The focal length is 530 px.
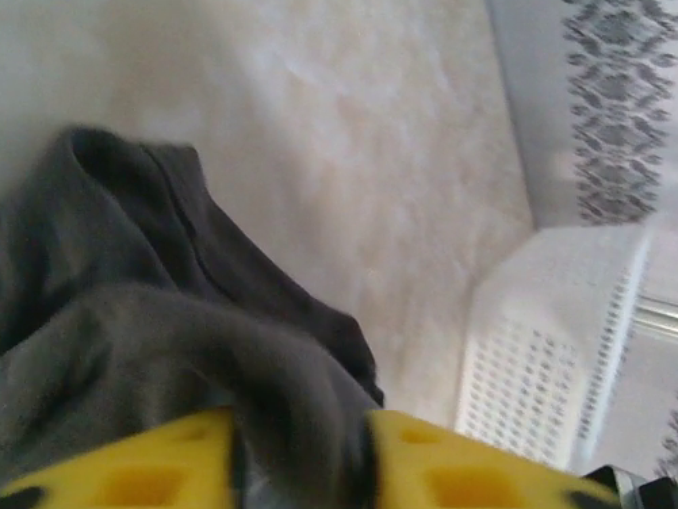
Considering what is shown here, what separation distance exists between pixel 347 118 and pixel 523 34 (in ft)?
0.737

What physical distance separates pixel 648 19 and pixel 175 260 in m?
0.355

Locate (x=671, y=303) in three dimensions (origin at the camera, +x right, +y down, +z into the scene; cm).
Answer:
(42.1, 6.2, 70.2)

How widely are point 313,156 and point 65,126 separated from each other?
4.59 inches

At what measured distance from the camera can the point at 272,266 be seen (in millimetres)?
228

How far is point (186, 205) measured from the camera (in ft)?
0.561

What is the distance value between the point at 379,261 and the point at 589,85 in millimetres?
249

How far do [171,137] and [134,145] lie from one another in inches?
0.78

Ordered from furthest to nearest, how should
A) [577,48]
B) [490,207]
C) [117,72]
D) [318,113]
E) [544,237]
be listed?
[544,237], [490,207], [577,48], [318,113], [117,72]

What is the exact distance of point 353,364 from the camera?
0.292 m

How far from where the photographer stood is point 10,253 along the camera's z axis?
0.427 ft

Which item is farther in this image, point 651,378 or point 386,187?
point 651,378

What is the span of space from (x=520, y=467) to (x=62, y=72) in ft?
0.466

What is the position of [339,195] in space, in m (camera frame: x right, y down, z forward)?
(0.000, -0.029, 0.264)

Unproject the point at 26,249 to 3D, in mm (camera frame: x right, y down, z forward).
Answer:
(-81, -1, 133)

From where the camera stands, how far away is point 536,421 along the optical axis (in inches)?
17.10

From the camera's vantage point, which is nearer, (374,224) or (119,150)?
(119,150)

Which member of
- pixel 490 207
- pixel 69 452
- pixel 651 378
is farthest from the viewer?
pixel 651 378

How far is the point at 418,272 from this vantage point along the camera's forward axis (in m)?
0.367

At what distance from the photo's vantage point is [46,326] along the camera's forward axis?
5.18 inches

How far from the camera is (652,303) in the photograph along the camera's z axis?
716mm

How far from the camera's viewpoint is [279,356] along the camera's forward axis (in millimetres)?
83

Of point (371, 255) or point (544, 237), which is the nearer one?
point (371, 255)
